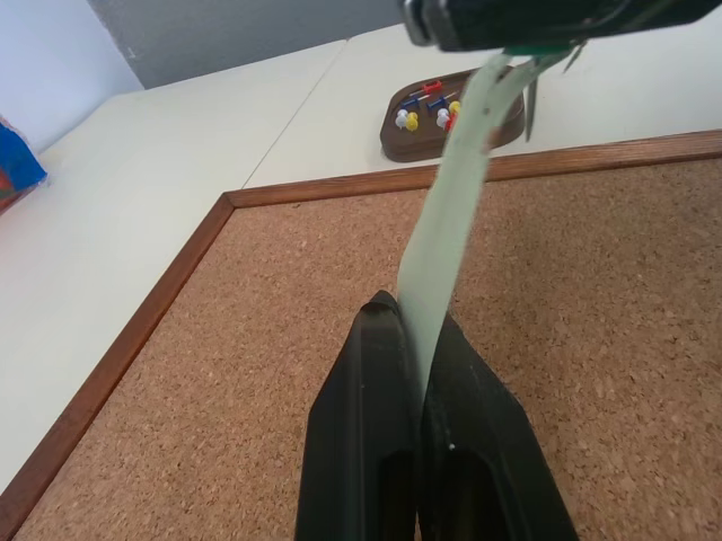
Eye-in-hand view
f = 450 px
Question: How much distance separates the camera from the spot at pixel x=252, y=265? (Unit: meters) Number only.
Answer: 0.223

Question: How much distance separates the camera from the spot at pixel x=61, y=475? (Unit: meters) Number only.
Answer: 0.165

Question: How much distance separates the camera from the spot at pixel x=256, y=282? (Unit: meters) Number only.
Answer: 0.212

Question: How much distance separates the camera from the spot at pixel x=571, y=380? (Unit: meters) Number only.
Answer: 0.131

Question: How much distance separates the camera from the spot at pixel x=599, y=231? (Unit: meters) Number only.
Answer: 0.169

Question: How much distance separates the camera from the spot at pixel x=531, y=70? (Unit: meters) Number only.
Answer: 0.075

Question: how far is it the spot at pixel x=571, y=380 to the spot at pixel x=599, y=231
(Unit: meters) Number only.
Answer: 0.067

Question: The spot at pixel x=167, y=400 is how far from the camera? (Unit: meters) Number only.
Answer: 0.175

